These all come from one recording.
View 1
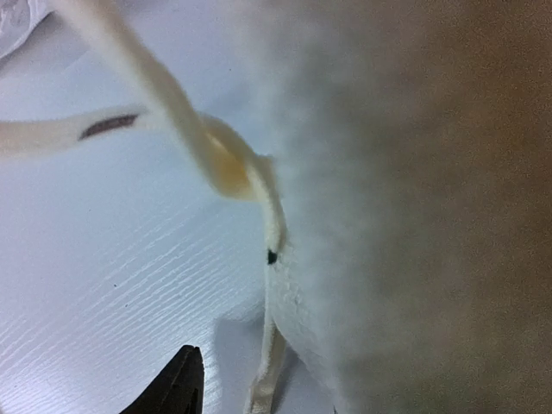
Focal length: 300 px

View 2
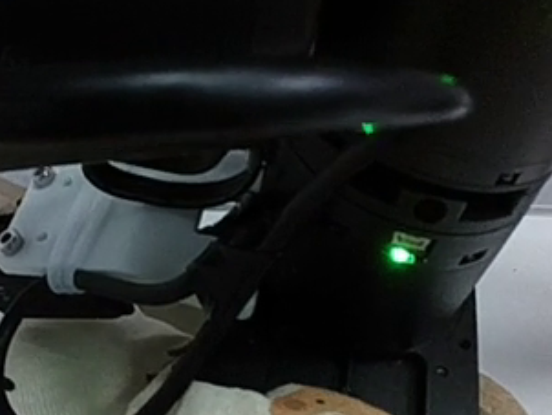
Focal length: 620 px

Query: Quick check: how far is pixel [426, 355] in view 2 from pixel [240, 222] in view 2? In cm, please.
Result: 5.5
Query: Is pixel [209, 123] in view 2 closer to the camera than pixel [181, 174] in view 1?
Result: Yes.
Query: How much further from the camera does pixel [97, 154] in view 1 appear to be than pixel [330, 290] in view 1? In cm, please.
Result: 2.7
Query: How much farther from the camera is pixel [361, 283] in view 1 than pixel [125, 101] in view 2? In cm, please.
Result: 4.3
